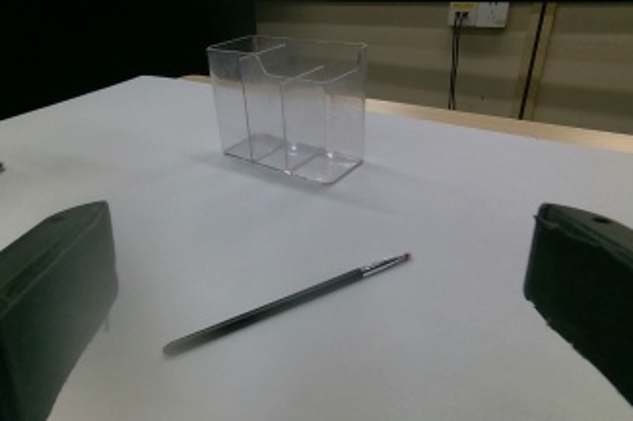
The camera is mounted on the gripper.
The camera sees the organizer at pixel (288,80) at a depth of 31.5cm.
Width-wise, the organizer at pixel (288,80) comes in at 13.1cm.
